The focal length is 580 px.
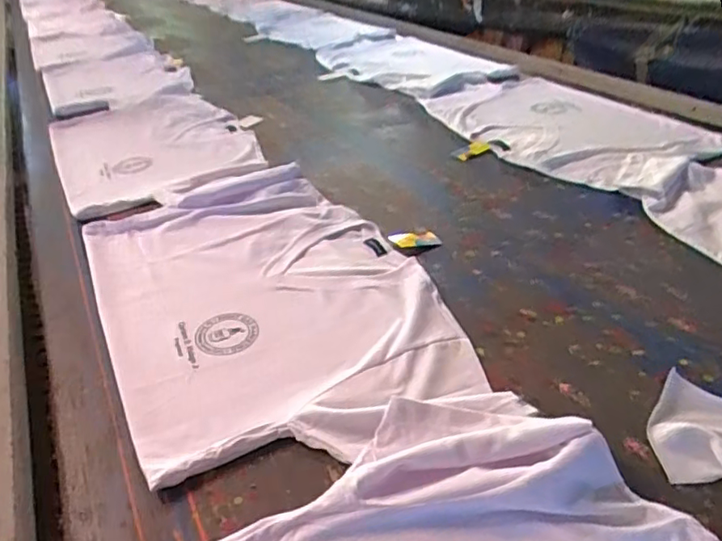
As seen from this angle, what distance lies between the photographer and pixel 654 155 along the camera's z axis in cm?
99.7

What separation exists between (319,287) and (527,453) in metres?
0.34

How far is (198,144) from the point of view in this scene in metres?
1.12

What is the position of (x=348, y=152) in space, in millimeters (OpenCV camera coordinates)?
(-27, -234, 1141)

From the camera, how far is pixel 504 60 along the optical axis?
1461 millimetres

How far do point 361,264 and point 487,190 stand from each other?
0.28m

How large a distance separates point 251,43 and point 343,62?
0.34m

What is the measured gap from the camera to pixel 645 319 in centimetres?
68.4

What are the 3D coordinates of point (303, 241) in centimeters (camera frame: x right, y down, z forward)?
(-8.2, -4.1, 81.8)

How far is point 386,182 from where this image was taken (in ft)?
3.23

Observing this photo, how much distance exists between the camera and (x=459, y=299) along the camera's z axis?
2.396 feet

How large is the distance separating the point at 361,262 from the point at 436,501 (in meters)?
0.37

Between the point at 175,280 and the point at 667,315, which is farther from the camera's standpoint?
the point at 175,280

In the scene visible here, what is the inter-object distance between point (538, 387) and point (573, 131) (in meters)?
0.67

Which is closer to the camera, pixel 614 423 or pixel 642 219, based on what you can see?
pixel 614 423

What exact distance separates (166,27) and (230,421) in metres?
2.32

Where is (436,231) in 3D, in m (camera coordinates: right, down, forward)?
(0.108, -0.057, 0.848)

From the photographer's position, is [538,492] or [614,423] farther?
[614,423]

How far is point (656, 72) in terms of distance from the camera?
5.614 feet

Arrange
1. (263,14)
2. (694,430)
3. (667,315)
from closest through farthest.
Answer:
(694,430) < (667,315) < (263,14)

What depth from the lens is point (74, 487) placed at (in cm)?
51.0

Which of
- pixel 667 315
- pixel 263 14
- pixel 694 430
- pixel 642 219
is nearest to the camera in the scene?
pixel 694 430

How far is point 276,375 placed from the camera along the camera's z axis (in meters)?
0.62
